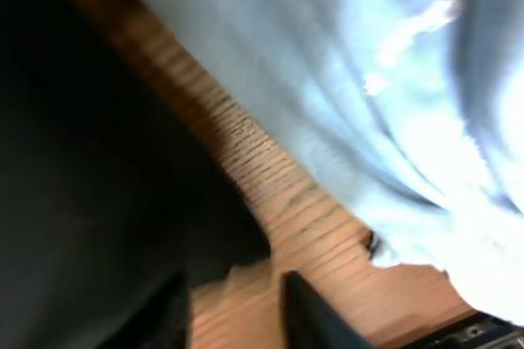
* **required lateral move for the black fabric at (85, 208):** left
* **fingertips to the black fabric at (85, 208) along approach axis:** 2.4 centimetres
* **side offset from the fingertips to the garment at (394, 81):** 4.8 centimetres to the right
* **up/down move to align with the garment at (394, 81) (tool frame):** 5.5 centimetres up
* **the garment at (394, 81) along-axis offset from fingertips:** 2.8 centimetres
